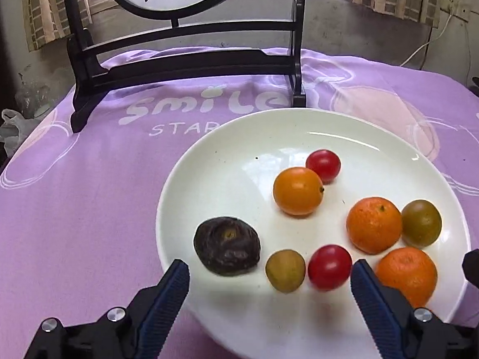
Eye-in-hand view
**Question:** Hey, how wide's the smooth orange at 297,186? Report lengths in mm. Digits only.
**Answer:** 39

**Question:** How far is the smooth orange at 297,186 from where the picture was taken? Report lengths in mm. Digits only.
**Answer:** 187

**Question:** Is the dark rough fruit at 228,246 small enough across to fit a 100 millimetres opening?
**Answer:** Yes.

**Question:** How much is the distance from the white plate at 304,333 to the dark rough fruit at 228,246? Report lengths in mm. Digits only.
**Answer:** 76

